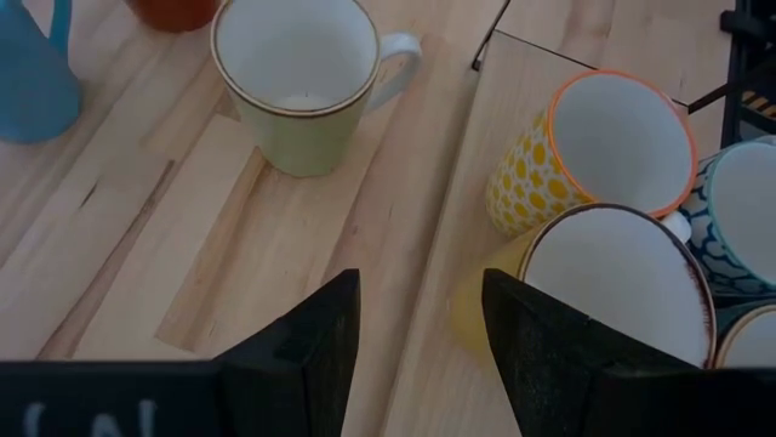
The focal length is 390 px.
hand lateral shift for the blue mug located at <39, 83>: Left 246mm.
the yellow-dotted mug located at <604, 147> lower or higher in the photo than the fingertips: Higher.
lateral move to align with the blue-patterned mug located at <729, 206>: Right 171mm.
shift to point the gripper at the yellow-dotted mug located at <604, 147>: Right 106mm, up 21mm.
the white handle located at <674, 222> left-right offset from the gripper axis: Right 133mm.
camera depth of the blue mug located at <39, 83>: 260mm.
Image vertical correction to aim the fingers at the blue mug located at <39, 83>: Up.
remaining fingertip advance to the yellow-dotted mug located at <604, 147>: 118mm.
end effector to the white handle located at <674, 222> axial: 89mm.
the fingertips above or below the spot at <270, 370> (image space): Above.
